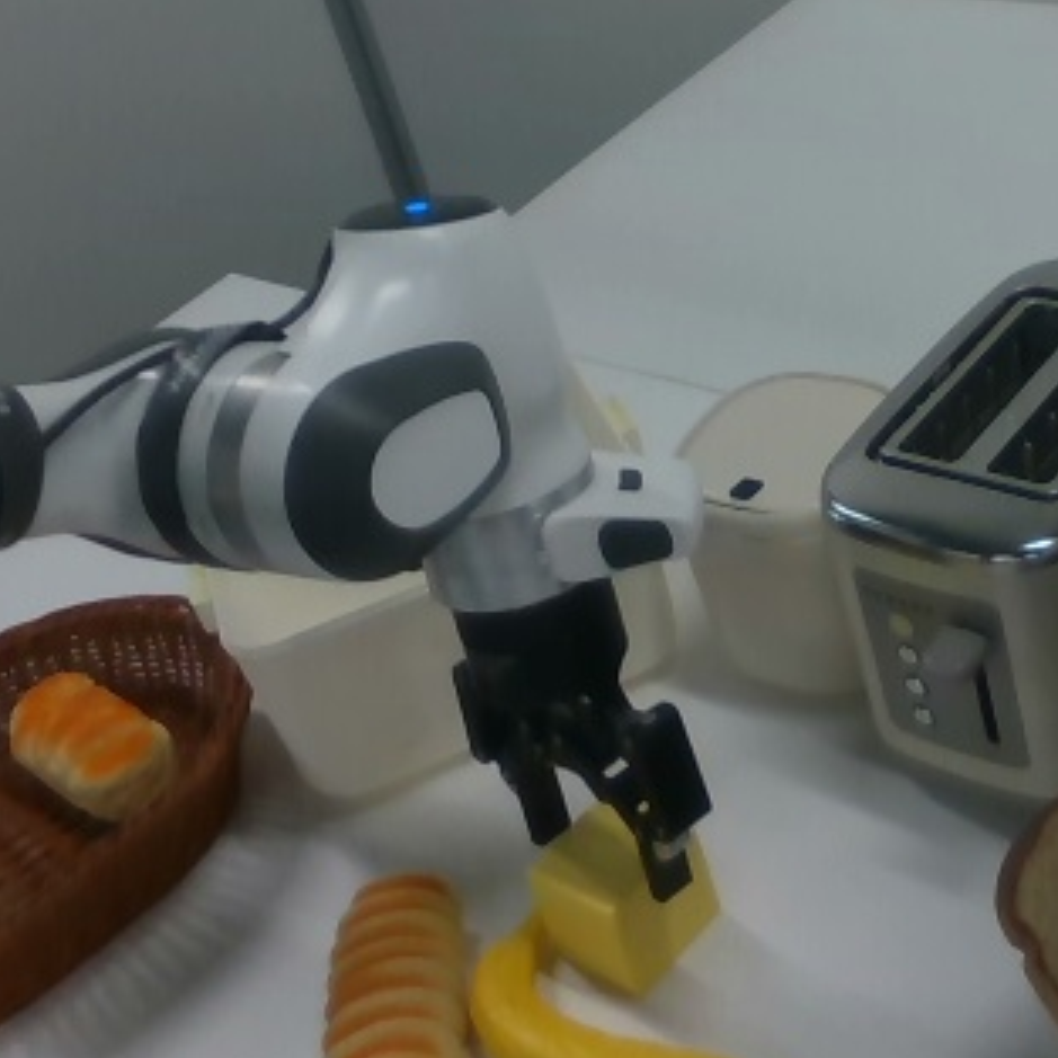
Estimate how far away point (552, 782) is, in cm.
103.5
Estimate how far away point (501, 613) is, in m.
0.94
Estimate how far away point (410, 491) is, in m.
0.81
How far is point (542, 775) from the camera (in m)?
1.03
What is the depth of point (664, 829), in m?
0.93
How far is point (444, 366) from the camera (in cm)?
83.3
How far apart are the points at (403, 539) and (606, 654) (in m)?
0.16
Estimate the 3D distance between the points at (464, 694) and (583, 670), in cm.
10.9
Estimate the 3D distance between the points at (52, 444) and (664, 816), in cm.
31.4
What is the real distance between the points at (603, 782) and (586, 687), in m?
0.05
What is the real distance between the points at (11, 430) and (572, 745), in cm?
29.5
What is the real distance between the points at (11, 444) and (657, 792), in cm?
32.0
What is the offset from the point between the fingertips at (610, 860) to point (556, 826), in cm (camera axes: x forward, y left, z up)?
3.0, 2.9, 1.0
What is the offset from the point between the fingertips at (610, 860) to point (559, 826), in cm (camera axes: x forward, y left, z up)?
3.2, 2.8, 1.0
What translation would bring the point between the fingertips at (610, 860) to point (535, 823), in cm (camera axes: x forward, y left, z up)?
2.1, 3.9, 1.4
